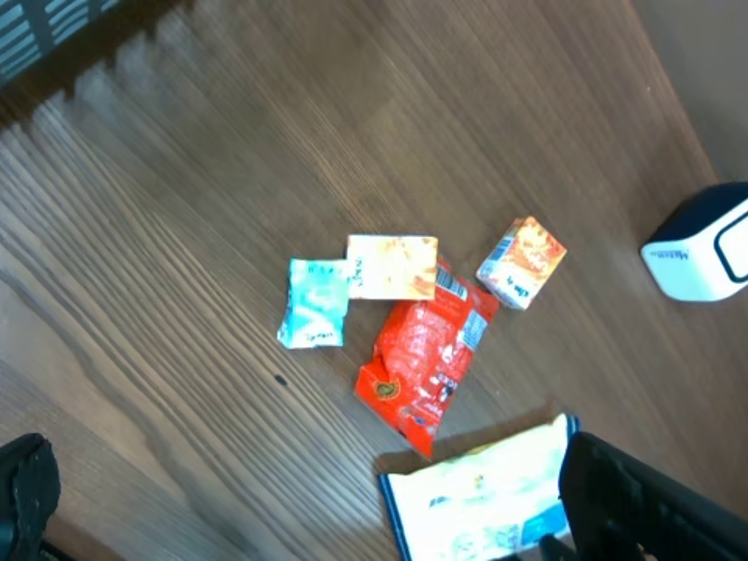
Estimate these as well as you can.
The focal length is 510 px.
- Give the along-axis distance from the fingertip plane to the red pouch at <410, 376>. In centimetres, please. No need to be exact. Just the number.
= 28
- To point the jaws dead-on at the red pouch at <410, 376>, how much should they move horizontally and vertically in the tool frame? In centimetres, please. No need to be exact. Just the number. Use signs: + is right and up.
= (+9, -19)
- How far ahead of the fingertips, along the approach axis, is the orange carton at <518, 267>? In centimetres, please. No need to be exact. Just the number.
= 35
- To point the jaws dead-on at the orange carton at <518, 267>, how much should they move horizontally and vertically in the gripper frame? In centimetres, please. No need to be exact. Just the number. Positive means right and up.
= (+19, -12)
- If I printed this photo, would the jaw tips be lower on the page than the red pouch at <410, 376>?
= yes
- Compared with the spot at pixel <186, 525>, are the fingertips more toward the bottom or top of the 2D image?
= top
